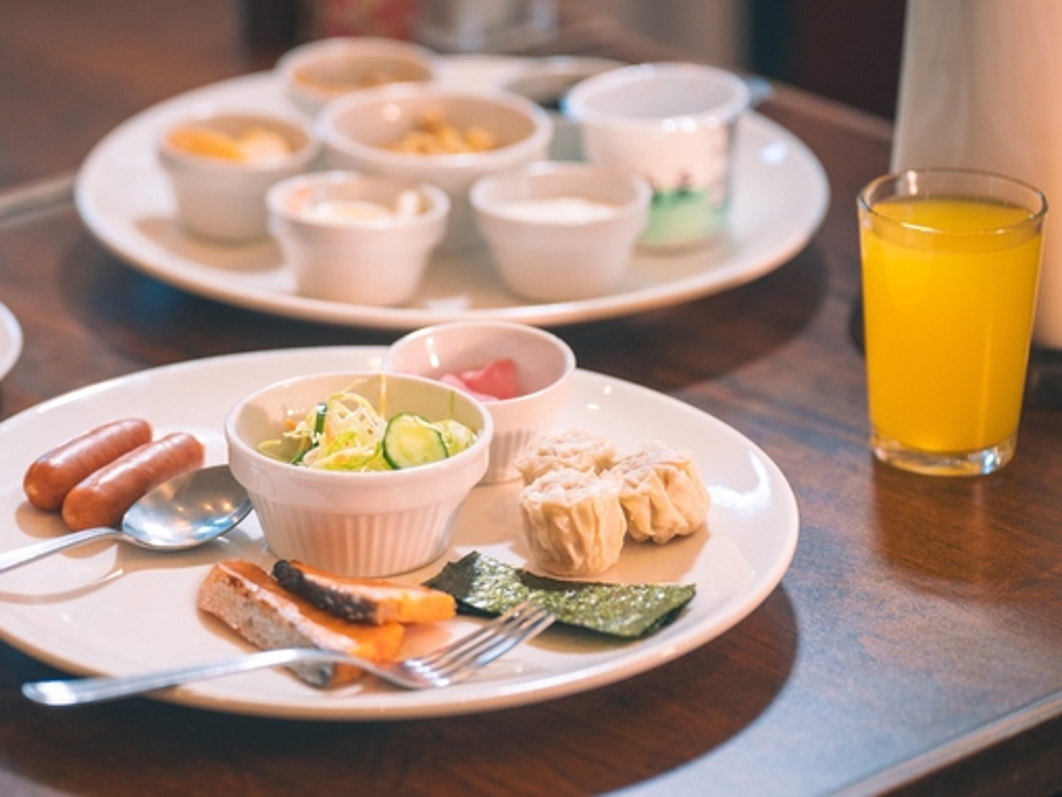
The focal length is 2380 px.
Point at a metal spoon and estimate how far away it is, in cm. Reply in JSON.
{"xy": [140, 527], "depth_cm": 74.4}
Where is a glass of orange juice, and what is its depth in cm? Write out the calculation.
Position in the image: (948, 315)
Edge pixels: (942, 473), (952, 169)
Size in pixels = √((952 − 942)² + (473 − 169)²) = 304 px
Physical size ≈ 10.2 cm
Distance = focal length × physical size / size in pixels = 2380 × 10.2 / 304 = 79.9 cm
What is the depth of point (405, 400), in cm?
77.8
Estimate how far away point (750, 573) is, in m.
0.716
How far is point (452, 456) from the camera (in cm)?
72.8
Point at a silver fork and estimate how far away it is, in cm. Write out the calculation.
Position in the image: (394, 673)
Edge pixels: (23, 693), (552, 623)
Size in pixels = √((552 − 23)² + (693 − 623)²) = 534 px
Physical size ≈ 15.1 cm
Distance = focal length × physical size / size in pixels = 2380 × 15.1 / 534 = 67.3 cm
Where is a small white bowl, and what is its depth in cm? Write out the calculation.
Position in the image: (357, 498)
Edge pixels: (230, 469), (475, 483)
Size in pixels = √((475 − 230)² + (483 − 469)²) = 245 px
Physical size ≈ 7.5 cm
Distance = focal length × physical size / size in pixels = 2380 × 7.5 / 245 = 72.9 cm
